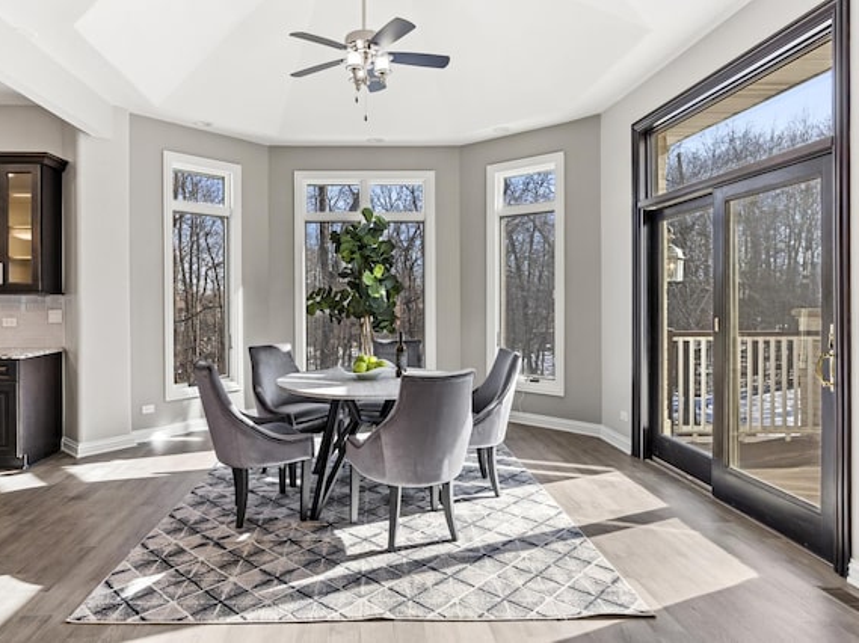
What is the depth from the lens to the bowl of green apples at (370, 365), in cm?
403.5
